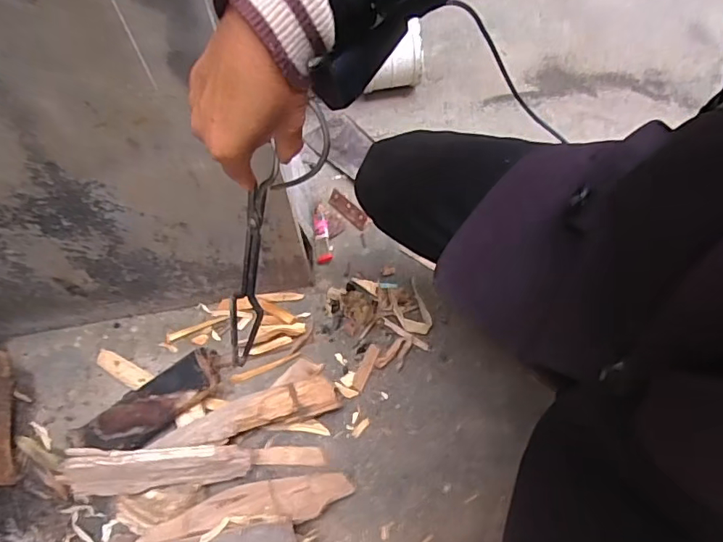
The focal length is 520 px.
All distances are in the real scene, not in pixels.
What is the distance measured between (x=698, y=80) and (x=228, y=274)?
0.840 metres

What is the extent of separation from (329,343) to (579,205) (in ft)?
1.214

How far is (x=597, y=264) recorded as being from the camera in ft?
1.134

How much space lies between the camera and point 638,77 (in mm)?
907

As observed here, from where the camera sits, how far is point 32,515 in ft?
1.970

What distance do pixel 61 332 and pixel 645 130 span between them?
71.2 centimetres

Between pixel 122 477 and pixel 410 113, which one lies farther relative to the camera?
pixel 410 113

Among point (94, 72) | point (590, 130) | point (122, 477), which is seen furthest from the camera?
point (590, 130)

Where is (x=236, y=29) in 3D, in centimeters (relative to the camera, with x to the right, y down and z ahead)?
(-6.4, -12.3, 26.2)

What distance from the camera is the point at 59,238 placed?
527 millimetres

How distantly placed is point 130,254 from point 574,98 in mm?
753

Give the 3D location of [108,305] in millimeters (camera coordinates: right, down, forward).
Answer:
(-328, 45, 662)

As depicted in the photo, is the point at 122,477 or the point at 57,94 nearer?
the point at 57,94

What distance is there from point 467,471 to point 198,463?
30.9 cm

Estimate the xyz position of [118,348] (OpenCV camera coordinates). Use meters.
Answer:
(-0.323, 0.103, 0.680)

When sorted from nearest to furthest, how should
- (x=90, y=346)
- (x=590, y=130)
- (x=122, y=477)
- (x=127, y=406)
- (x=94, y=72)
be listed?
(x=94, y=72)
(x=122, y=477)
(x=127, y=406)
(x=90, y=346)
(x=590, y=130)

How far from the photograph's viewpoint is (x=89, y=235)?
1.745ft

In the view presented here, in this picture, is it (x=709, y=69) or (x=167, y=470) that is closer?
(x=167, y=470)

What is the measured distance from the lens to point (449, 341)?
67.2cm

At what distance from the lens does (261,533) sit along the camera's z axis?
519 mm

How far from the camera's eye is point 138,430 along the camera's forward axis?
1.973 feet

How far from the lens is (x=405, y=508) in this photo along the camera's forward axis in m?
0.597

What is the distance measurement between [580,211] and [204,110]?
287 mm
